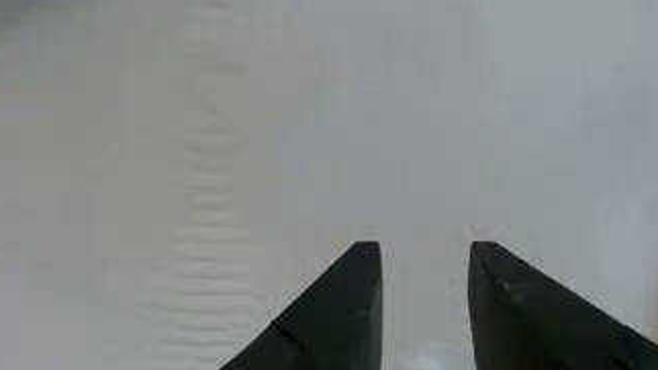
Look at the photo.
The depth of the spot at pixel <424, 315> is 0.23 meters.
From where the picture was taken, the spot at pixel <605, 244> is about 0.24 meters away.
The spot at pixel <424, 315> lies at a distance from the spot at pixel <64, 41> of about 0.15 meters.
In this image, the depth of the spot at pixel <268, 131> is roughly 0.22 meters.
